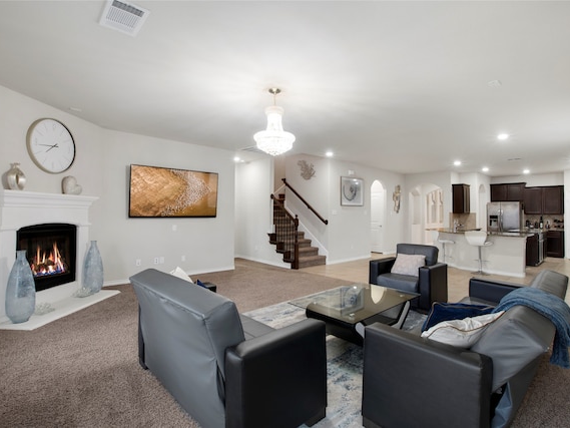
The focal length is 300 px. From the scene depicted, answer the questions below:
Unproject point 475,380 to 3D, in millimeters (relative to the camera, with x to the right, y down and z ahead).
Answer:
(856, 747, 1335)

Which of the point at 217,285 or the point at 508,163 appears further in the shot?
the point at 508,163

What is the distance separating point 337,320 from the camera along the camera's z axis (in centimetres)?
259

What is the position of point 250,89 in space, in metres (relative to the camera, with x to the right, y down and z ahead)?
(-0.37, -1.34, 3.29)

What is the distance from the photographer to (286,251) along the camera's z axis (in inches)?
275

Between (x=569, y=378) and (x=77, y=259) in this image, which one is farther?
(x=77, y=259)

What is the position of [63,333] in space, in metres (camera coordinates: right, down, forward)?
(-2.23, 1.20, 3.12)

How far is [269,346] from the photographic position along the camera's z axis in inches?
59.4

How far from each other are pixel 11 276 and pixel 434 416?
4049 millimetres

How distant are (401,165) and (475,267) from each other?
3.19 meters

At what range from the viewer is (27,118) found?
12.1 ft

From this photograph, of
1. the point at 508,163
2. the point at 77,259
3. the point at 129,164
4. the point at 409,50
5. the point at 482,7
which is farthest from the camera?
the point at 508,163

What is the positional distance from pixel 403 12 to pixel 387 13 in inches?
4.1

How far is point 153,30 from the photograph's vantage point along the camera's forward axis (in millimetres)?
2287

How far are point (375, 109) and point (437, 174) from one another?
648 centimetres

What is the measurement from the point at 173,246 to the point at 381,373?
4.85m

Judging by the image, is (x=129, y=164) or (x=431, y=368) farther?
(x=129, y=164)

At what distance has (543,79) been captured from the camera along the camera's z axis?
290cm

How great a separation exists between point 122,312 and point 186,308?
2.78 meters

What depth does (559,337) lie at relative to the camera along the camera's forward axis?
1533mm

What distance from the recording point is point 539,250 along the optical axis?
721 cm

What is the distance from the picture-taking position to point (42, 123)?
12.6ft

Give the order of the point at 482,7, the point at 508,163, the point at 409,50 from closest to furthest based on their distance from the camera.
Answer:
1. the point at 482,7
2. the point at 409,50
3. the point at 508,163
